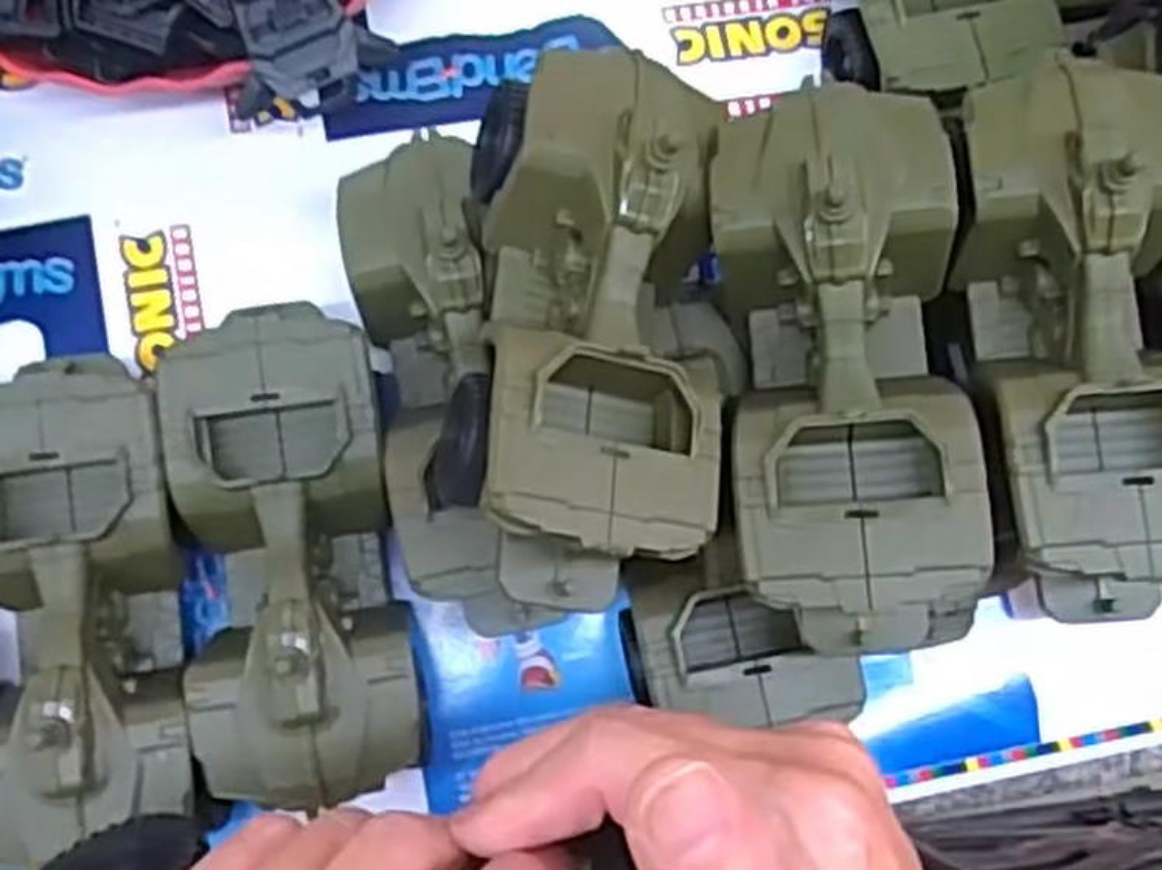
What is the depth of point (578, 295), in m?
0.367
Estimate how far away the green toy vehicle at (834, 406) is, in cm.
39.9
